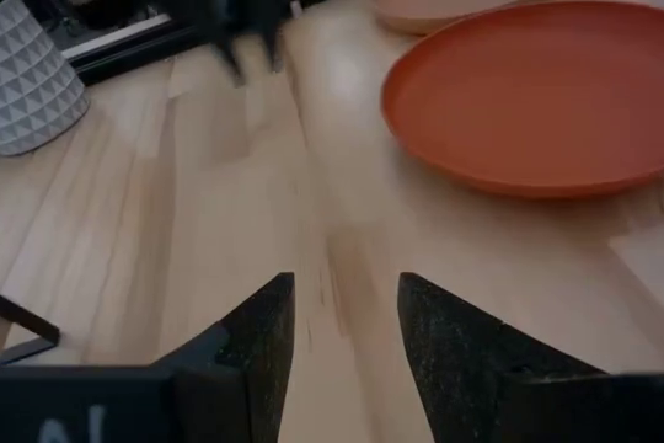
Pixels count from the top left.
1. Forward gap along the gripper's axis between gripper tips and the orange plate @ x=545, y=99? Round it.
I'd say 19 centimetres.
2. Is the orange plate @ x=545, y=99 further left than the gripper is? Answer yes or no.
No
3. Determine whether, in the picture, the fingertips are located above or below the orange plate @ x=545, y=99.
The fingertips appear below the orange plate @ x=545, y=99 in the picture.
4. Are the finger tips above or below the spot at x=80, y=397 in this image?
In the image, the finger tips are above the spot at x=80, y=397.
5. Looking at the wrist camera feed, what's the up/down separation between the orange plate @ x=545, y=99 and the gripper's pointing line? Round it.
Roughly 4 centimetres up.
